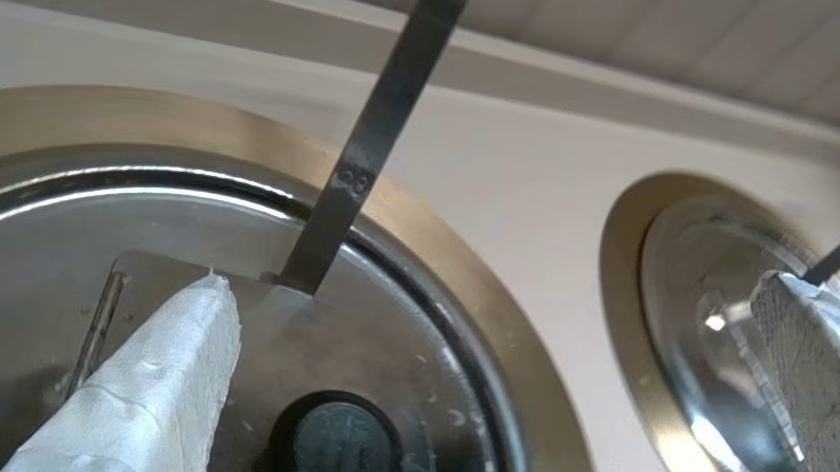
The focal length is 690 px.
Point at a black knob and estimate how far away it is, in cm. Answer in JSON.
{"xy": [333, 451], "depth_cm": 22.4}
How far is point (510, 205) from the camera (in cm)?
36.4
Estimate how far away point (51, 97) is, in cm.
25.2
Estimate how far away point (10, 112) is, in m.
0.24
